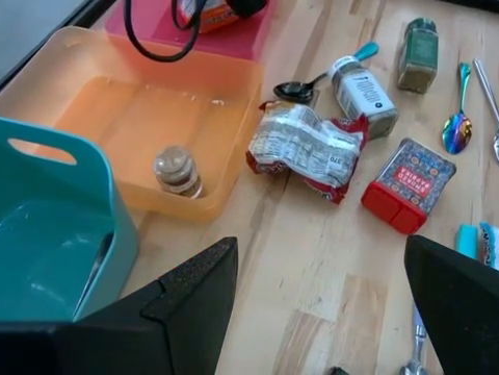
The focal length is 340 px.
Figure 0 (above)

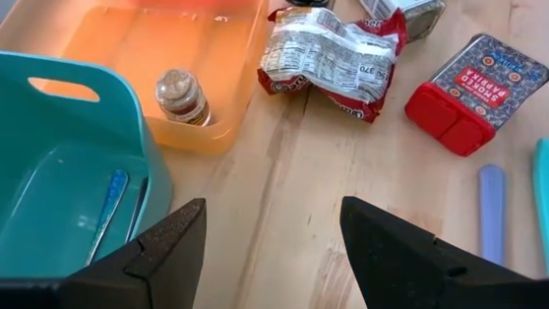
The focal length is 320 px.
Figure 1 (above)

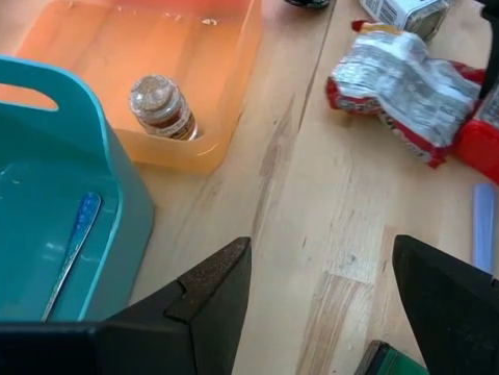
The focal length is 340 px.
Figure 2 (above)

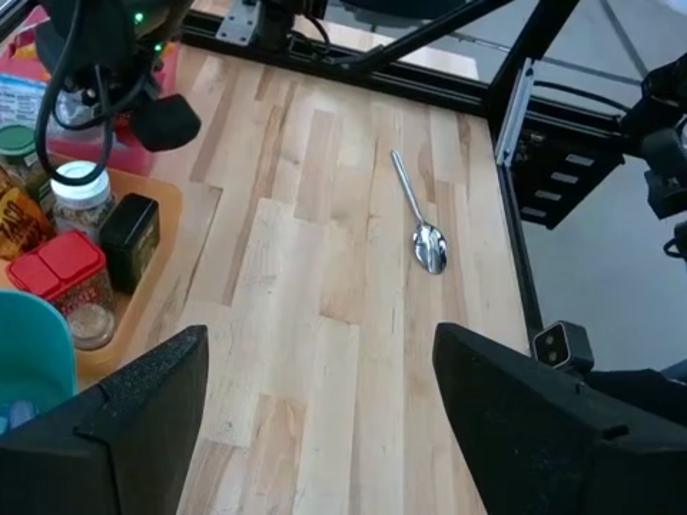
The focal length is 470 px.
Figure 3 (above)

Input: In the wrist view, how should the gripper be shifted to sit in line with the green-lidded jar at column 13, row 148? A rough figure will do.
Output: 9 inches left; 1 inch up
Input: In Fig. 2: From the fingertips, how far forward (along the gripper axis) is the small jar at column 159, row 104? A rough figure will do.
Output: About 6 inches
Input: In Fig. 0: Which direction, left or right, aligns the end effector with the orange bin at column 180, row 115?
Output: Left
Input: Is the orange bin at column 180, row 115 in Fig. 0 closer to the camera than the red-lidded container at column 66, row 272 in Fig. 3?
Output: No
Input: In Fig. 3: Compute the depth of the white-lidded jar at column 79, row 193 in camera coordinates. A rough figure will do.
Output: About 15 inches
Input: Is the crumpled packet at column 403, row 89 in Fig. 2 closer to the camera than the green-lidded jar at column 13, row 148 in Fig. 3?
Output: Yes
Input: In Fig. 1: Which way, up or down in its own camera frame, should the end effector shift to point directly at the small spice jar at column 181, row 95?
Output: Up
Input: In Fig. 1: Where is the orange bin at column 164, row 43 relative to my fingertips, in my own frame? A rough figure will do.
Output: 4 inches left; 2 inches up; 11 inches forward
